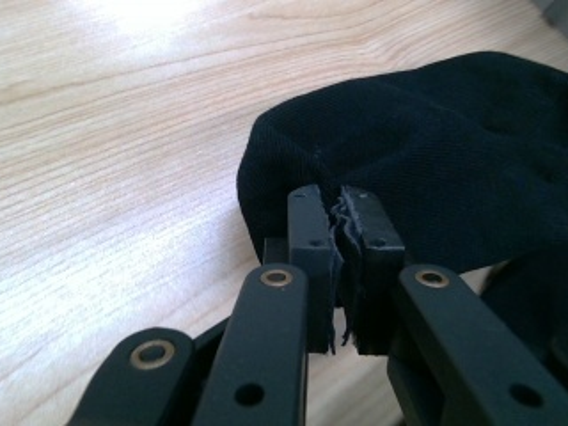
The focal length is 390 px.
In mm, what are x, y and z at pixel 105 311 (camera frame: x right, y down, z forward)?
(-59, 33, 128)

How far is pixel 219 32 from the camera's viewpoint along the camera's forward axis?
17.5 cm

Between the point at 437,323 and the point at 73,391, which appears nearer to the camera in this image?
the point at 437,323

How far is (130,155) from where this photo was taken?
0.15m

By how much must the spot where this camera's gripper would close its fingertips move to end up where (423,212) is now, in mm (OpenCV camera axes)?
(29, -2, 0)

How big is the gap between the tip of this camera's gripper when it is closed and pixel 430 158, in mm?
36

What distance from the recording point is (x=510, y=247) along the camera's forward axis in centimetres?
11.2

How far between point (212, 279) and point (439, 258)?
0.08 meters

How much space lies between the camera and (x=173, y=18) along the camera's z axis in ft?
0.56

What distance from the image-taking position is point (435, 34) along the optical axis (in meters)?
0.20

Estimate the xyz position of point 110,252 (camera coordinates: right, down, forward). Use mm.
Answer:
(-60, 14, 135)

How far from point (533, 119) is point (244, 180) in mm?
113

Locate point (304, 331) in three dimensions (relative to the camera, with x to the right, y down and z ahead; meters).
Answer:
(0.003, 0.019, 0.061)

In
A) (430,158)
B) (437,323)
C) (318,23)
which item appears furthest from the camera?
(318,23)

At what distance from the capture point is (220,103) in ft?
0.53

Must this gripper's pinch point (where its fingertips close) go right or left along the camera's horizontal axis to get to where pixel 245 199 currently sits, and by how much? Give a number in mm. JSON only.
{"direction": "left", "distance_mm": 23}

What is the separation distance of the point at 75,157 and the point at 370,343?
12.3cm

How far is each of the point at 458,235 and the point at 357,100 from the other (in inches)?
1.99

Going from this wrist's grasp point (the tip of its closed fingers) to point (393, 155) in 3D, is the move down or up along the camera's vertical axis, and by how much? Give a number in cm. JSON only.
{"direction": "up", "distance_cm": 1.9}

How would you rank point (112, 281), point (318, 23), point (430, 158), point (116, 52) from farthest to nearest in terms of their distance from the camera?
point (318, 23) > point (116, 52) > point (112, 281) > point (430, 158)

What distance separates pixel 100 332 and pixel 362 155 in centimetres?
10.1

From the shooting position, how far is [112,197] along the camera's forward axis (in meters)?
0.14

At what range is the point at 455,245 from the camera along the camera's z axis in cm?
11.2

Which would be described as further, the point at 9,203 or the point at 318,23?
the point at 318,23

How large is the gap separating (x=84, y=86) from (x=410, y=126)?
0.12 m

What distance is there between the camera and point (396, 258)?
0.254 ft

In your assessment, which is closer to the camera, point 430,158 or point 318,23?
point 430,158
